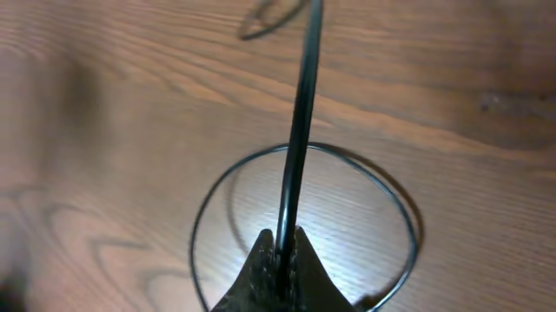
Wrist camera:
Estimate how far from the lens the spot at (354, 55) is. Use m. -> 0.240 meters
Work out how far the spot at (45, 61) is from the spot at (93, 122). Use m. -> 0.158 meters
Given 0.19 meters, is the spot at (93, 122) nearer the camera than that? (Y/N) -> N
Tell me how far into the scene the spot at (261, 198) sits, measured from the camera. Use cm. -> 26.8 centimeters
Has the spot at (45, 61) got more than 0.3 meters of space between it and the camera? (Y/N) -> Y
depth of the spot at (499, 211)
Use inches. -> 7.6 inches
